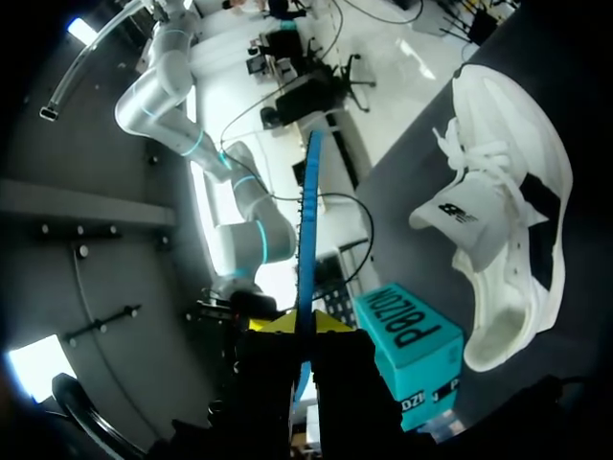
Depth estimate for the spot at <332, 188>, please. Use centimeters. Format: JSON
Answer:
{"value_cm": 319.1}
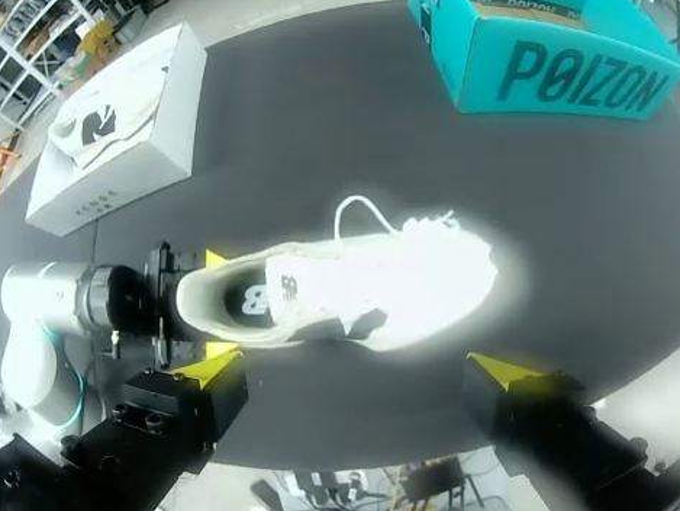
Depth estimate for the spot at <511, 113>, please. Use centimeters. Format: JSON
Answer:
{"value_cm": 33.6}
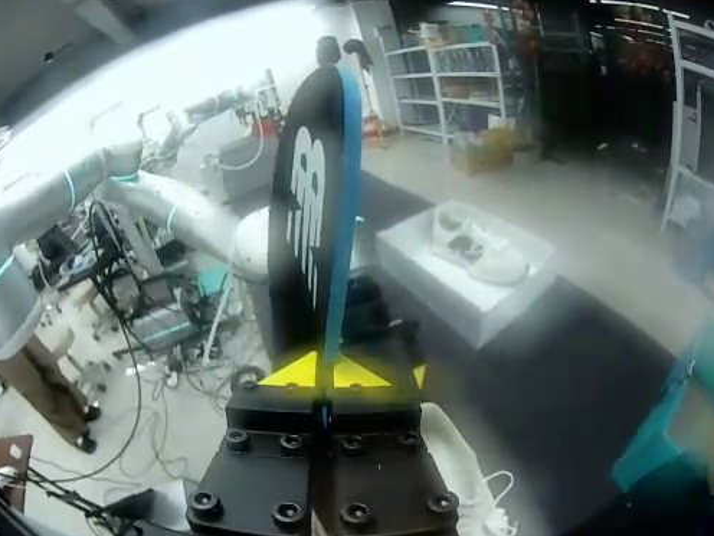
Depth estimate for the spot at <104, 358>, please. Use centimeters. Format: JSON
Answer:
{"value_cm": 172.9}
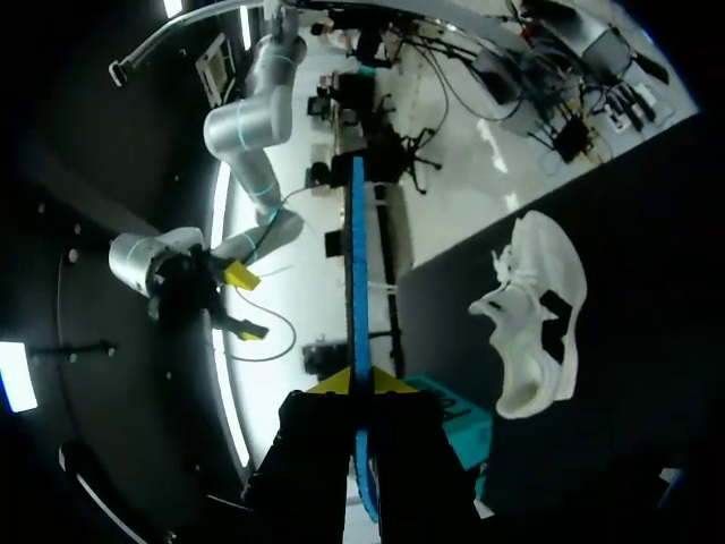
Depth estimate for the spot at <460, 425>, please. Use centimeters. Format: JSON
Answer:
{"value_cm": 40.1}
